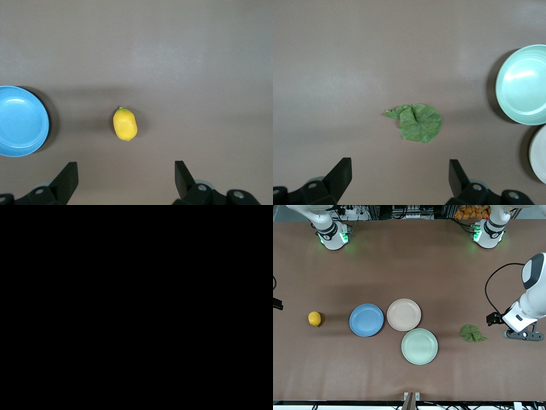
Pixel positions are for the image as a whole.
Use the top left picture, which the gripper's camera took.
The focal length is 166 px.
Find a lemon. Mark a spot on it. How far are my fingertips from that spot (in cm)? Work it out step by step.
Where the fingertips would meet: at (126, 163), depth ≈ 16.4 cm
Lemon: at (125, 124), depth ≈ 42.1 cm
Forward = object depth - fingertip depth = 42.1 - 16.4 = 25.7 cm
Right of the fingertips ≈ -2.1 cm
Down from the fingertips ≈ -0.6 cm
Total distance = sqrt(forward^2 + right^2 + down^2) = sqrt(25.7^2 + (-2.1)^2 + (-0.6)^2) = 25.8 cm
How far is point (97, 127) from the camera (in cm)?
47.7
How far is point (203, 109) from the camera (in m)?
0.47
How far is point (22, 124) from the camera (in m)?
0.46
